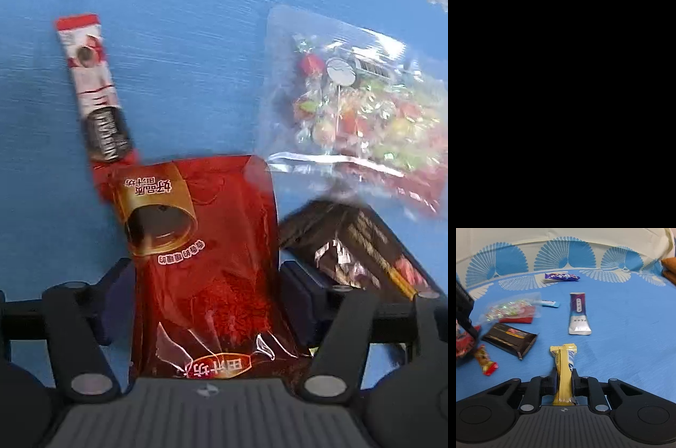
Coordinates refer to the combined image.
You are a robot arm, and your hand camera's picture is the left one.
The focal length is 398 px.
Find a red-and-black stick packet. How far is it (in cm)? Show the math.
Position in the image: (95, 93)
Opposite edges: (78, 110), (118, 100)
Size in pixels = √((118 − 78)² + (110 − 100)²) = 41 px
Physical size ≈ 2.1 cm
Distance = focal length × physical size ÷ size in pixels = 398 × 2.1 ÷ 41 = 20.4 cm
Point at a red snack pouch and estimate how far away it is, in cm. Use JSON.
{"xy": [199, 242], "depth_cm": 13.7}
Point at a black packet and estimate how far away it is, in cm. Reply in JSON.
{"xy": [361, 253], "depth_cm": 19.8}
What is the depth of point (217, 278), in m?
0.133
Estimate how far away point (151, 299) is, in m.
0.129
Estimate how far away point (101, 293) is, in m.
0.100
